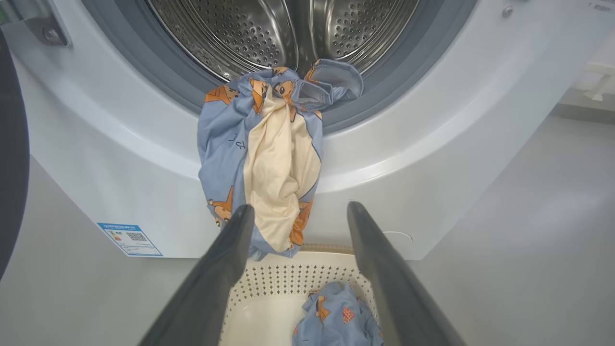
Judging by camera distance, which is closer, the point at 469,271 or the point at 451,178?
the point at 451,178

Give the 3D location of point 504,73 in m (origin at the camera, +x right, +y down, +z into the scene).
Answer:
(0.184, -0.089, 0.211)

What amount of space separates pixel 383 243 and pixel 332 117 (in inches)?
7.46

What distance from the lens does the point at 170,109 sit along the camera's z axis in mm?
239

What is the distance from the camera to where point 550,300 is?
435 mm

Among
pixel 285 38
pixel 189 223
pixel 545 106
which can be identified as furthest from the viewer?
pixel 285 38

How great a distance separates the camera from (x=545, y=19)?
0.593ft

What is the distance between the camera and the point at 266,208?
238mm

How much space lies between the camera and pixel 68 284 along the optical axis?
0.399 m

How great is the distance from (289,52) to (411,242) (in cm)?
44.9

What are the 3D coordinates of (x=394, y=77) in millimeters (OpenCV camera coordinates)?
(83, -87, 222)

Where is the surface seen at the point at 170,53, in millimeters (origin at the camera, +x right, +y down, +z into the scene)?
(-143, -121, 240)

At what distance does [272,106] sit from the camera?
0.755 feet

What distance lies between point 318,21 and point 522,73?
1.251 feet

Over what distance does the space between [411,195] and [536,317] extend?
1.266 feet

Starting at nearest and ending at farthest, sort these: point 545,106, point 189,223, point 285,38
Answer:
point 545,106
point 189,223
point 285,38

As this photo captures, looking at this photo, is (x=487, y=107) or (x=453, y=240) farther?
(x=453, y=240)

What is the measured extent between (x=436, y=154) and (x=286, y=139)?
172 millimetres

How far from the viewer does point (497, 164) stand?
28.2cm

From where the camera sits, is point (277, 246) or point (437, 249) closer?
point (277, 246)

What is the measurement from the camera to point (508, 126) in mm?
243

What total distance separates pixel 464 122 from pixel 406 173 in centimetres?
8.2

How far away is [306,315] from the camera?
35.9 cm
